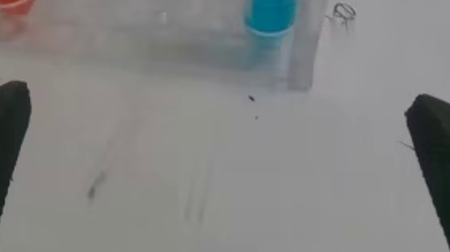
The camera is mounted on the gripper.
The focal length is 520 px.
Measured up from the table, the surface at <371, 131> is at 0.0 cm.
